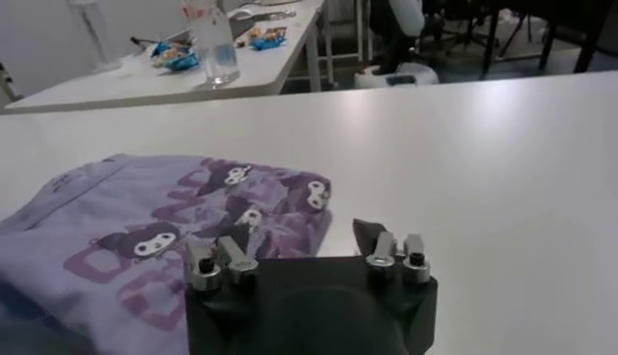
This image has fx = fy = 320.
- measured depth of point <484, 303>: 7.5 in
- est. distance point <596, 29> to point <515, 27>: 88.2 in
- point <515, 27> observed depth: 137.1 in
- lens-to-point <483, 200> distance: 10.4 in
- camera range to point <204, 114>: 19.7 in
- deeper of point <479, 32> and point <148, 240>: Point <479, 32>
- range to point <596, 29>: 63.1 in
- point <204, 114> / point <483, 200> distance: 16.1 in
